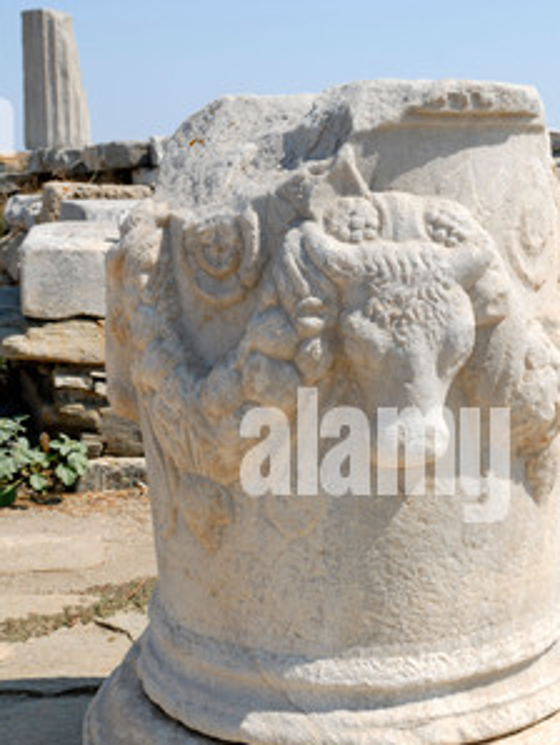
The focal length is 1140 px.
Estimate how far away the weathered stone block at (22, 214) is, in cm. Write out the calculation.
Opposite edges: (3, 211), (41, 211)
True size ≈ 27.6 cm
Size in the image = 41 − 3 = 38 px
Depth = focal length × true size / size in the image = 1140 × 27.6 / 38 = 828.0 cm
